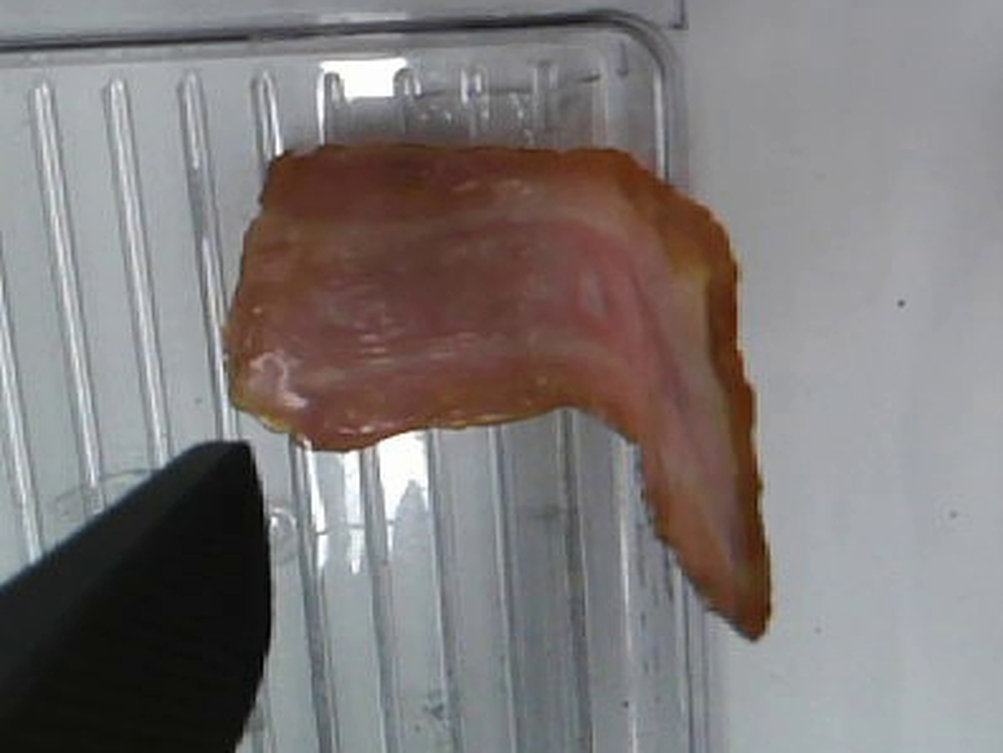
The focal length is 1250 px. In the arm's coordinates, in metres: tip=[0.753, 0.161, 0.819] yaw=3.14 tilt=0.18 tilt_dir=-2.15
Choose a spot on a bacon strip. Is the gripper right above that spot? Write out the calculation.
Bacon strip: pixel (426, 287)
Going straight down, the gripper lands at: (591, 313)
Gap right in the image ~ -0.024 m
Gap up in the image ~ 0.001 m
Image right, in the arm's axes = (cos(yaw), sin(yaw)) = (cos(3.14), sin(3.14)) = (-1.000, 0.002)
Image up, in the arm's axes = (-sin(yaw), cos(yaw)) = (-0.002, -1.000)
Move = gap right * image right + gap up * image up = -0.024 * (-1.000, 0.002) + 0.001 * (-0.002, -1.000) = (0.024, -0.001) m
Goal = tip + move = (0.753, 0.161) + (0.024, -0.001) = (0.777, 0.160) m
Distance to move = sqrt(0.024**2 + (-0.001)**2) = 0.024 m
Lined up (within 0.02 m)? 0.024 >= 0.02, so no
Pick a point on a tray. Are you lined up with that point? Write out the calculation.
Tray: pixel (67, 110)
Going straight down, the gripper lands at: (591, 313)
Gap right in the image ~ -0.079 m
Gap up in the image ~ 0.027 m
Image right, in the arm's axes = (cos(yaw), sin(yaw)) = (cos(3.14), sin(3.14)) = (-1.000, 0.002)
Image up, in the arm's axes = (-sin(yaw), cos(yaw)) = (-0.002, -1.000)
Move = gap right * image right + gap up * image up = -0.079 * (-1.000, 0.002) + 0.027 * (-0.002, -1.000) = (0.079, -0.027) m
Goal = tip + move = (0.753, 0.161) + (0.079, -0.027) = (0.832, 0.134) m
Distance to move = sqrt(0.079**2 + (-0.027)**2) = 0.083 m
Lined up (within 0.02 m)? 0.083 >= 0.02, so no
